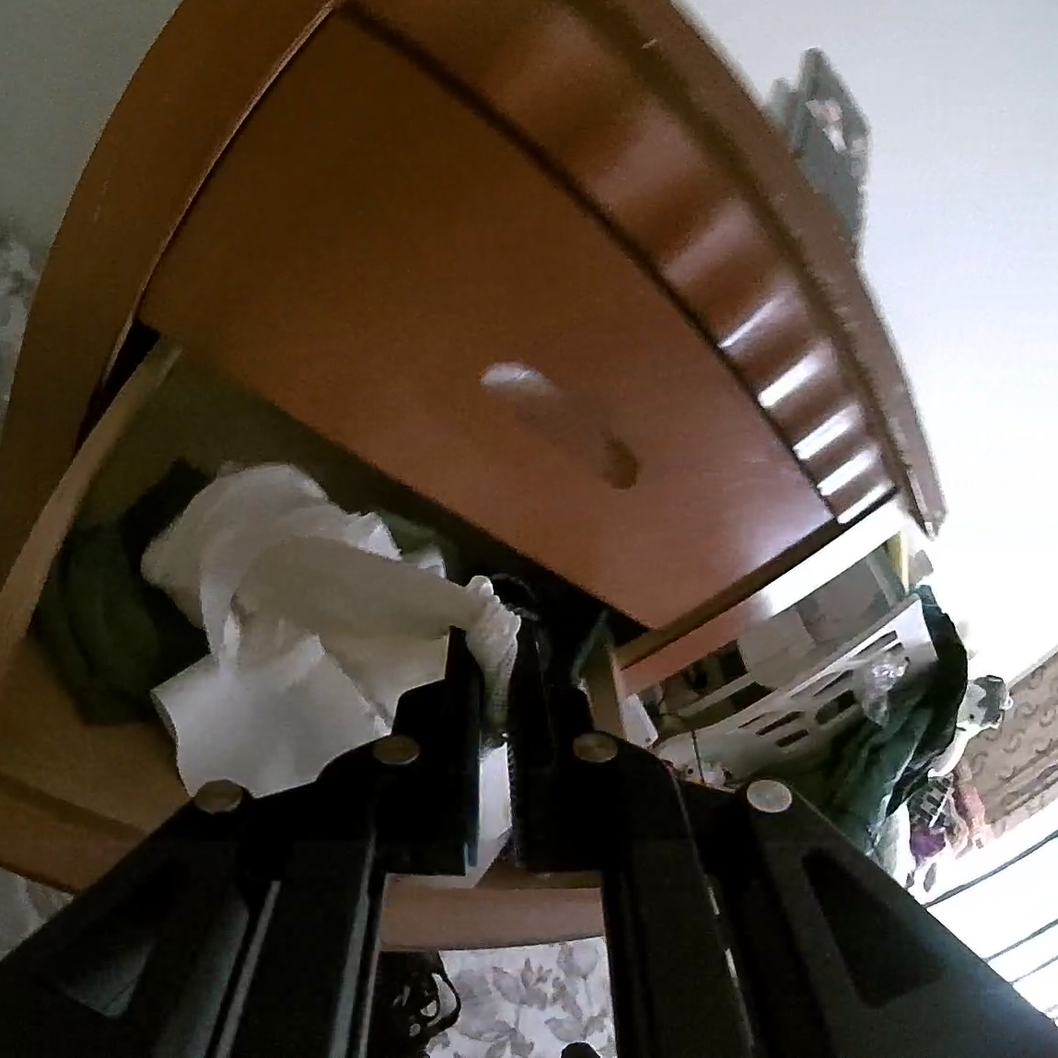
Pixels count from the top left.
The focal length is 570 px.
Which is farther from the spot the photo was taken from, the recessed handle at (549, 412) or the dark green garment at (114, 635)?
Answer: recessed handle
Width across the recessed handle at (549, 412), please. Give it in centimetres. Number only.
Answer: 2.6
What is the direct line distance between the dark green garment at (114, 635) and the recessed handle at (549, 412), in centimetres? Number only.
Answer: 20.9
